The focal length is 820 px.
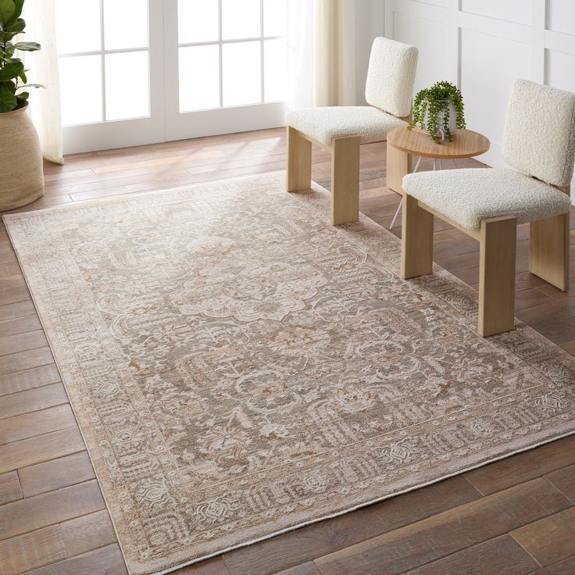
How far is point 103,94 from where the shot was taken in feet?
16.8

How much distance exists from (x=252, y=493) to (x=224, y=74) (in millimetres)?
3713

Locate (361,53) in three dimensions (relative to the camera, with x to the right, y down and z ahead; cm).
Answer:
(51, -162, 570)

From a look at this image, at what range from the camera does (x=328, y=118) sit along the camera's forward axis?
163 inches

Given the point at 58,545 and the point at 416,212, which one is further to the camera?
the point at 416,212

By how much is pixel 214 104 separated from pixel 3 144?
1.73 metres

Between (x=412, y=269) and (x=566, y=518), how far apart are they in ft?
4.97

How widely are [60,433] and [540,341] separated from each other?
1.73 meters

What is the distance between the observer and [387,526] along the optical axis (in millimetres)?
2189

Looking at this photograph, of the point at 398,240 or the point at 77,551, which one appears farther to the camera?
the point at 398,240

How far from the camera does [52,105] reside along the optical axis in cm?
484

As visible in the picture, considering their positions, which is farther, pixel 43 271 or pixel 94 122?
pixel 94 122

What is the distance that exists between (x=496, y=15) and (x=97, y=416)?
3157 mm

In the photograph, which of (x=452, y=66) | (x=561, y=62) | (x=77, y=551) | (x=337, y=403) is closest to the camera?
(x=77, y=551)

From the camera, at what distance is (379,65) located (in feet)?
14.3

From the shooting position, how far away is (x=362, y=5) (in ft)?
18.2

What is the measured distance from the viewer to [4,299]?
3391mm

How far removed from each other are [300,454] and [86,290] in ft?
4.69

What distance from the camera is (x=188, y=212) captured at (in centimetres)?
424

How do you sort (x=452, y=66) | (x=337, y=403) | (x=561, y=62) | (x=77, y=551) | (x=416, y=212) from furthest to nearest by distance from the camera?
(x=452, y=66), (x=561, y=62), (x=416, y=212), (x=337, y=403), (x=77, y=551)

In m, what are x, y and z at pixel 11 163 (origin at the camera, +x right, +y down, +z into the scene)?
(-1.41, -0.63, 4.20)

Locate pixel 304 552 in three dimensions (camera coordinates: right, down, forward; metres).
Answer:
(0.04, 0.68, 2.11)

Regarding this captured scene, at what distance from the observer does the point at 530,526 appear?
218 cm
